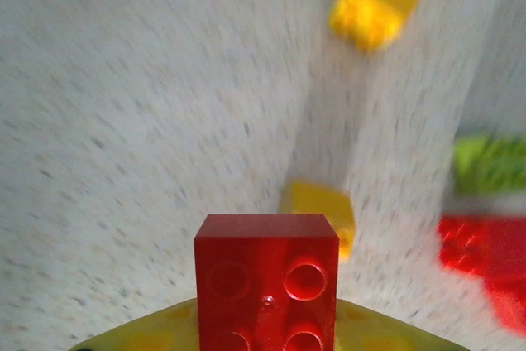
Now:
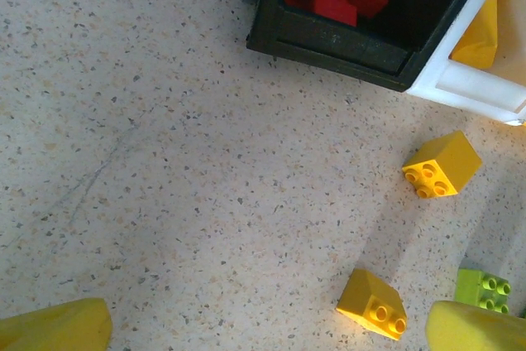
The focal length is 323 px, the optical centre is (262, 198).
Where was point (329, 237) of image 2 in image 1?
[238, 151]
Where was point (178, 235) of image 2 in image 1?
[37, 212]
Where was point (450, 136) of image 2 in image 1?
out of view
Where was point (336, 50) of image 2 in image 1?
out of view
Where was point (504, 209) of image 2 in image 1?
[517, 23]
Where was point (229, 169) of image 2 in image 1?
[71, 110]
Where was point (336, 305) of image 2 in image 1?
hidden
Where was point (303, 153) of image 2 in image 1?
[168, 52]
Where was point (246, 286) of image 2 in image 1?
[144, 243]
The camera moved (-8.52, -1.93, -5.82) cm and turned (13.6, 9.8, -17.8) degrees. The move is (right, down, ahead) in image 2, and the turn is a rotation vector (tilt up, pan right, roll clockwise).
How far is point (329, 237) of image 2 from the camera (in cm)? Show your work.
Match in image 1: (238, 151)
Lens distortion: small
With the camera's turn undone = (238, 151) rotated by (-13.6, -9.8, 17.8) degrees = (186, 213)
Shift in x = 186 - 329 = -143 px
Pixels from centre = 186 - 262 = -76 px
Depth = (focal length * move right - pixels from centre * move ahead) / shift = (323 * (-8.52) - (-76) * (-5.82)) / (-143) = (-2751.96 - 442.32) / (-143) = -3194.28 / (-143) = 22.3 cm
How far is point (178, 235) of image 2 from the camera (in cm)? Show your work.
Match in image 1: (37, 212)
Lens distortion: small
With the camera's turn undone = (37, 212) rotated by (-13.6, -9.8, 17.8) degrees = (-65, 206)
Shift in x = -65 - 178 = -243 px
Pixels from centre = -65 - 262 = -327 px
Depth = (focal length * move right - pixels from centre * move ahead) / shift = (323 * (-8.52) - (-327) * (-5.82)) / (-243) = (-2751.96 - 1903.14) / (-243) = -4655.1 / (-243) = 19.2 cm
